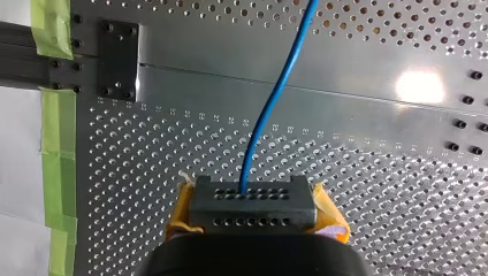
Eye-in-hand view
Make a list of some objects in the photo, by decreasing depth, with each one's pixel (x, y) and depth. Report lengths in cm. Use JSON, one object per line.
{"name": "green tape strip", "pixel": [59, 106], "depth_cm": 47.9}
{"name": "black metal plate", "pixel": [117, 54], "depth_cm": 44.9}
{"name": "green tape strip", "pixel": [50, 18], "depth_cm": 44.5}
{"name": "black screw", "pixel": [452, 146], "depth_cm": 44.1}
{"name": "black screw", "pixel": [108, 27], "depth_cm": 44.0}
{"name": "black screw", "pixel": [459, 123], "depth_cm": 43.3}
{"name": "black screw", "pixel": [469, 100], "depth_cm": 42.8}
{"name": "black screw", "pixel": [475, 75], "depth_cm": 41.5}

